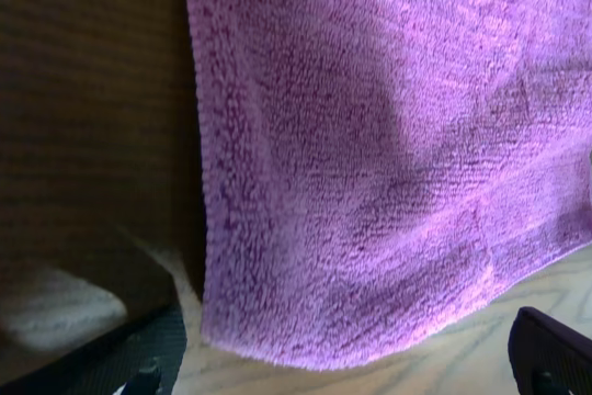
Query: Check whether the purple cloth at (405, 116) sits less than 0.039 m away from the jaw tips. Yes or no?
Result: No
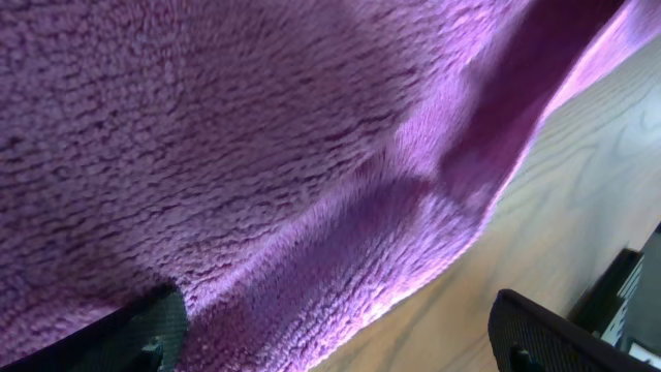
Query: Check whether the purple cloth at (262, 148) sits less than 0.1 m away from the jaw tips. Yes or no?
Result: Yes
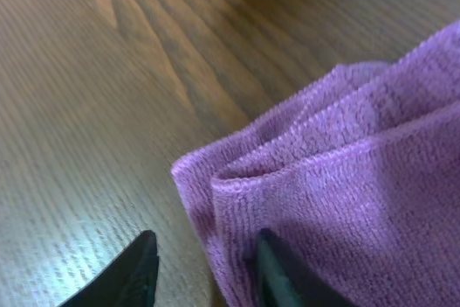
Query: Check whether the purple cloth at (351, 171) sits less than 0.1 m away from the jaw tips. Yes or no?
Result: Yes
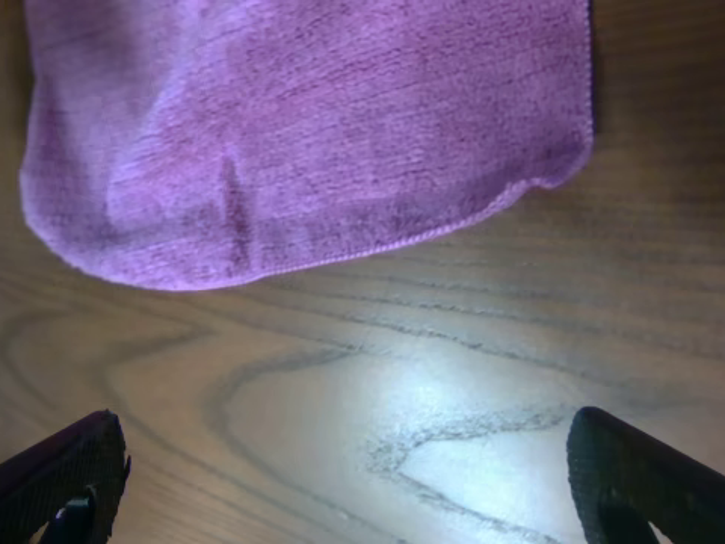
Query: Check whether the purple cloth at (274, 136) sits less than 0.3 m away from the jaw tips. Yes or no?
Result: Yes
